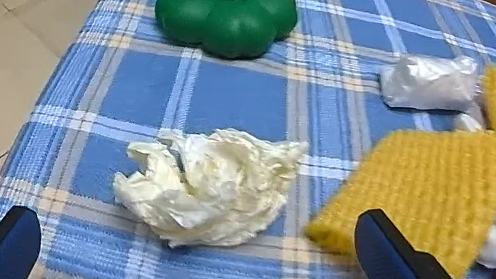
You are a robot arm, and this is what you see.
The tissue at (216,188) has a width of 1.8 in.
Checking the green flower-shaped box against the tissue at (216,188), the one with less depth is the tissue.
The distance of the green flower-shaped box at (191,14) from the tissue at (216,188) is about 4.9 in.
